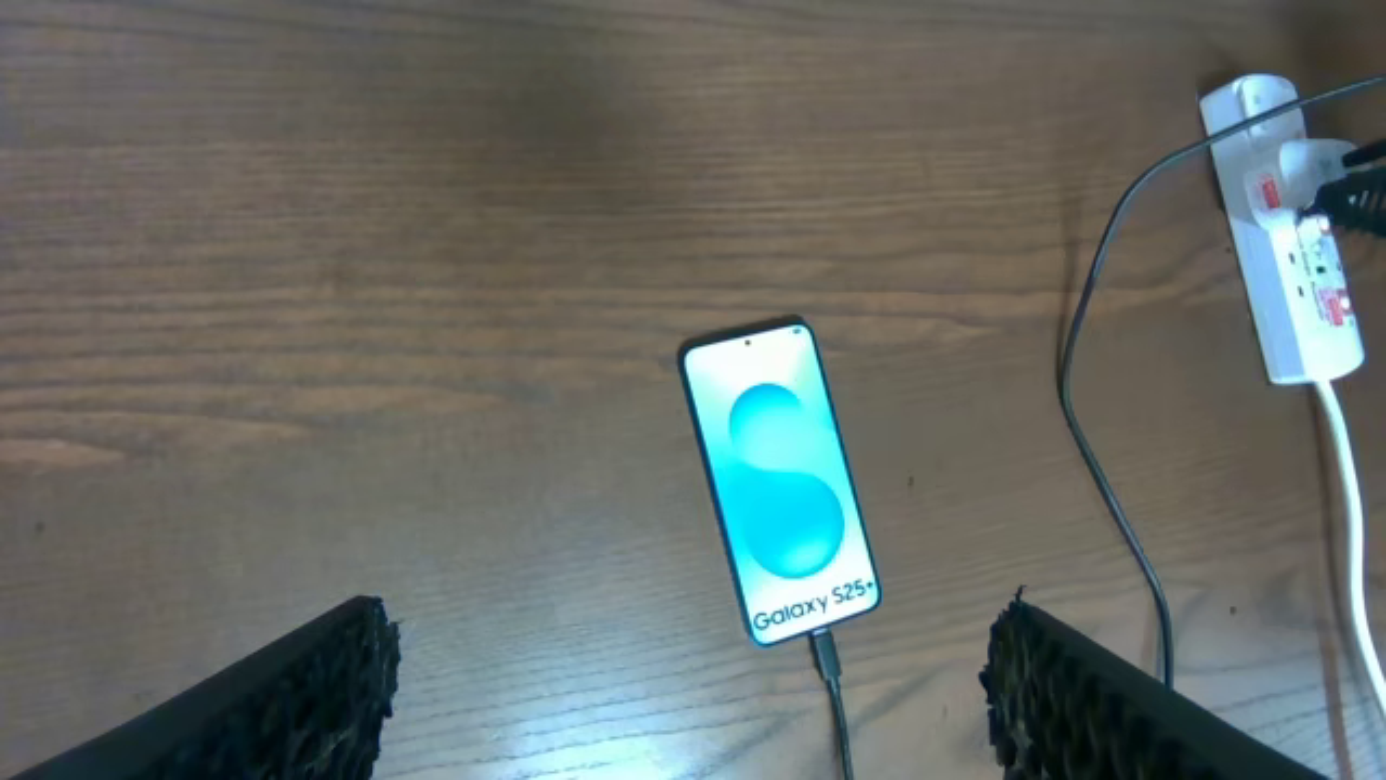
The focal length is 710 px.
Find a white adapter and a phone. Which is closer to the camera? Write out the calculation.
White adapter: pixel (1278, 165), depth ≈ 42.8 cm
Phone: pixel (795, 542), depth ≈ 36.5 cm
Comparison: 36.5 < 42.8
Answer: phone
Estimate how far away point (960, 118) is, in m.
0.434
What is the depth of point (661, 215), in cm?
37.9
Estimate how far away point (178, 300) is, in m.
0.316
